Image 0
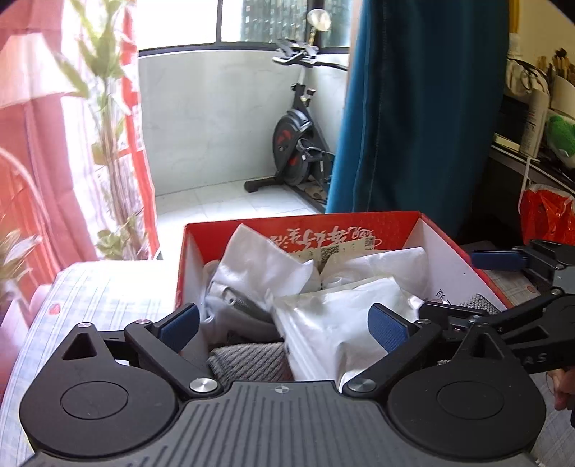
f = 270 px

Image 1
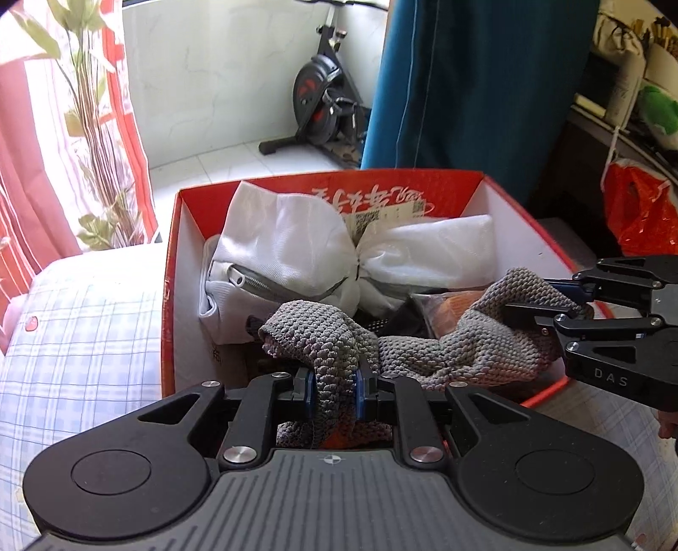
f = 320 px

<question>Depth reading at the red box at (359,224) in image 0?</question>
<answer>32.1 cm</answer>
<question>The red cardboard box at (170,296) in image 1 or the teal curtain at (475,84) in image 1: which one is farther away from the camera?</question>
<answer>the teal curtain</answer>
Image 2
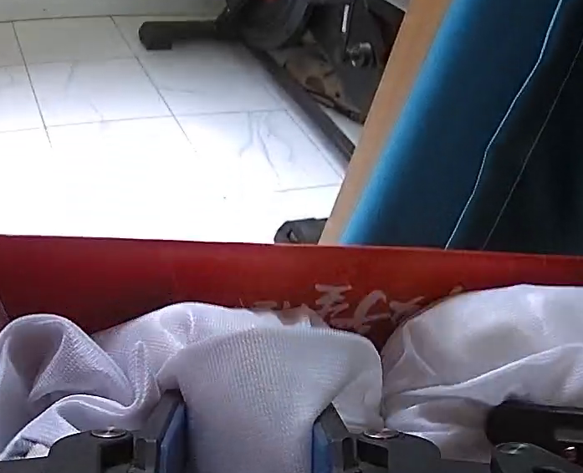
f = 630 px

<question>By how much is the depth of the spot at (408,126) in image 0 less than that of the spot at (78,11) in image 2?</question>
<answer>132.5 cm</answer>
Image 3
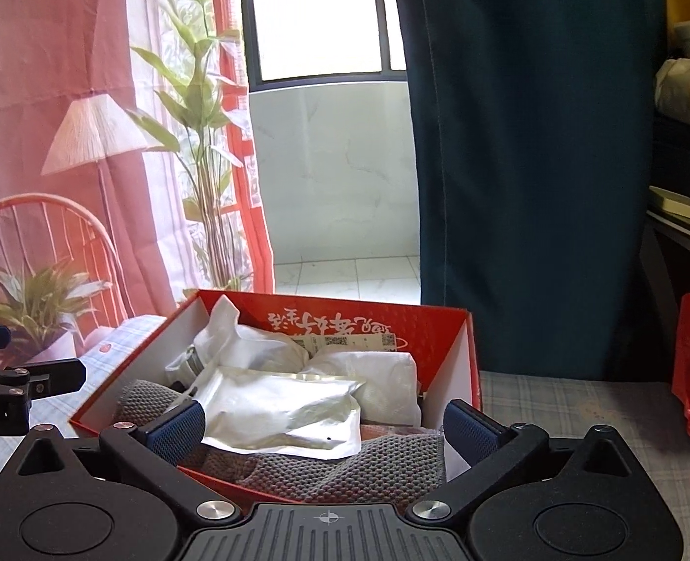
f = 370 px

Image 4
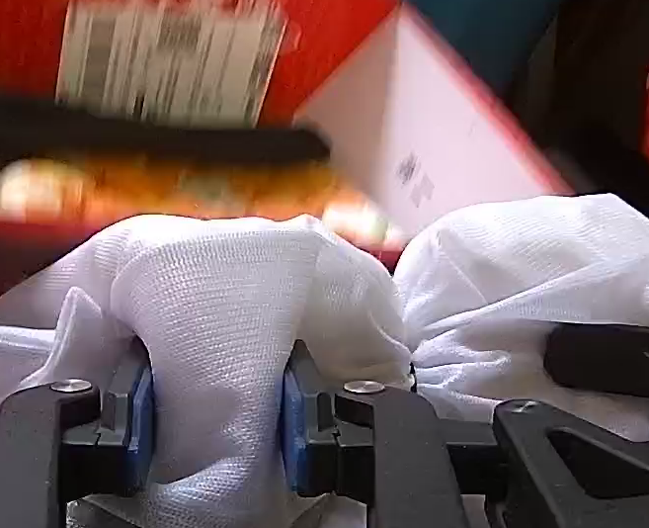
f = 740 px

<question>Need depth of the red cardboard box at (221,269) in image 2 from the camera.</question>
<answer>19.7 cm</answer>
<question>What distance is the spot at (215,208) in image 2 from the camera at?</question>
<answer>119.9 cm</answer>
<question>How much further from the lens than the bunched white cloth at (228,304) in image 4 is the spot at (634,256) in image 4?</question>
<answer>6.0 cm</answer>
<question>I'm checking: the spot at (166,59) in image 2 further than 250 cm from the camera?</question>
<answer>no</answer>
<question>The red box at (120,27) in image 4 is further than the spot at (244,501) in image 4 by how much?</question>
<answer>24.3 cm</answer>
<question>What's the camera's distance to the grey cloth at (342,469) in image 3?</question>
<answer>20.3 cm</answer>
